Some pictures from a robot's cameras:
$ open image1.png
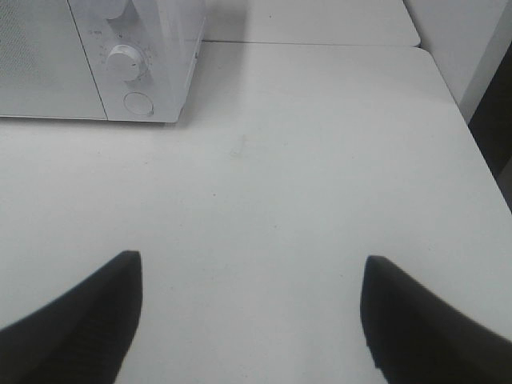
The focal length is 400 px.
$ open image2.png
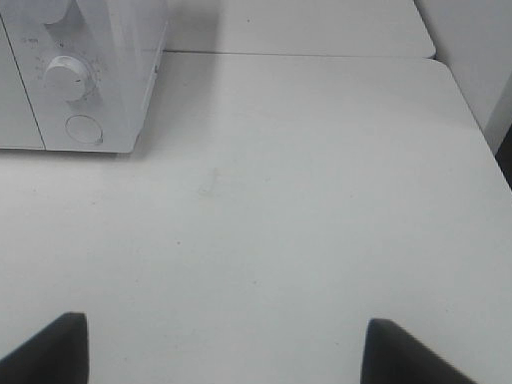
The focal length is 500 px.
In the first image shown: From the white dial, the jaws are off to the right as seen in the photo.
